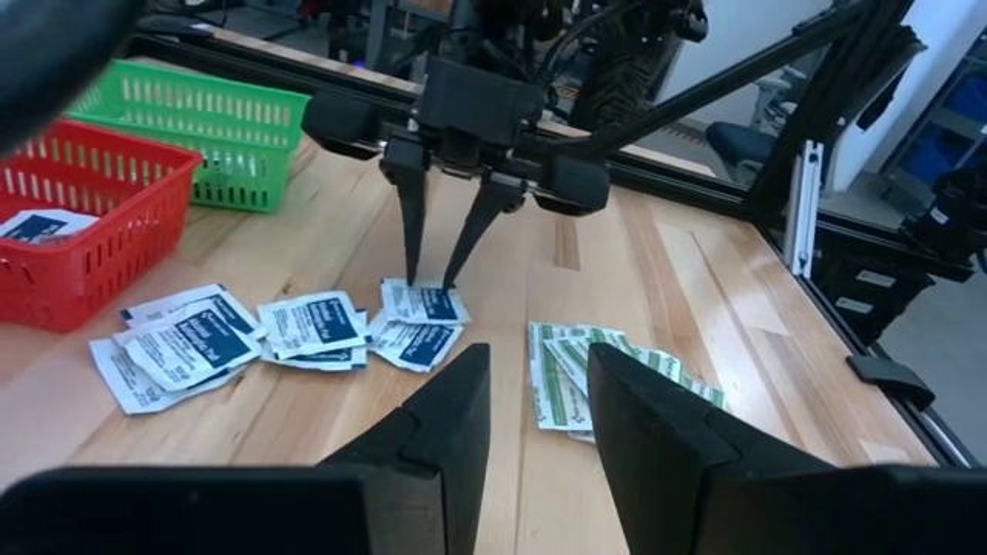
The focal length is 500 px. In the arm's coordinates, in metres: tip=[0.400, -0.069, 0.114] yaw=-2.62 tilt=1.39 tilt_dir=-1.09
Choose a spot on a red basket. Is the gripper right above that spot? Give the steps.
Red basket: pixel (87, 170)
Where the gripper would land: below the picture
Gap right in the picture ≈ -0.238 m
Gap up in the picture ≈ 0.196 m
Picture right, in the arm's axes = (cos(yaw), sin(yaw)) = (cos(-2.62), sin(-2.62)) = (-0.867, -0.498)
Picture up, in the arm's axes = (-sin(yaw), cos(yaw)) = (0.498, -0.867)
Move = gap right * picture right + gap up * picture up = -0.238 * (-0.867, -0.498) + 0.196 * (0.498, -0.867) = (0.304, -0.051) m
Goal = tip + move = (0.400, -0.069) + (0.304, -0.051) = (0.704, -0.120) m
Distance to move = sqrt(0.304^2 + (-0.051)^2) = 0.308 m
Lined up (within 0.02 m)? 0.308 >= 0.02, so no
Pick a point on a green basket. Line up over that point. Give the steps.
Green basket: pixel (224, 117)
Where the gripper would land: below the picture
Gap right in the picture ≈ -0.218 m
Gap up in the picture ≈ 0.320 m
Picture right, in the arm's axes = (cos(yaw), sin(yaw)) = (cos(-2.62), sin(-2.62)) = (-0.867, -0.498)
Picture up, in the arm's axes = (-sin(yaw), cos(yaw)) = (0.498, -0.867)
Move = gap right * picture right + gap up * picture up = -0.218 * (-0.867, -0.498) + 0.320 * (0.498, -0.867) = (0.348, -0.169) m
Goal = tip + move = (0.400, -0.069) + (0.348, -0.169) = (0.748, -0.238) m
Distance to move = sqrt(0.348^2 + (-0.169)^2) = 0.387 m
Lined up already (within 0.02 m)? 0.387 >= 0.02, so no
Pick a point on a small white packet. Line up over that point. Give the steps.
Small white packet: pixel (417, 306)
Where the gripper would land: below the picture
Gap right in the picture ≈ -0.037 m
Gap up in the picture ≈ 0.172 m
Picture right, in the arm's axes = (cos(yaw), sin(yaw)) = (cos(-2.62), sin(-2.62)) = (-0.867, -0.498)
Picture up, in the arm's axes = (-sin(yaw), cos(yaw)) = (0.498, -0.867)
Move = gap right * picture right + gap up * picture up = -0.037 * (-0.867, -0.498) + 0.172 * (0.498, -0.867) = (0.118, -0.131) m
Goal = tip + move = (0.400, -0.069) + (0.118, -0.131) = (0.518, -0.200) m
Distance to move = sqrt(0.118^2 + (-0.131)^2) = 0.176 m
Lined up already (within 0.02 m)? 0.176 >= 0.02, so no
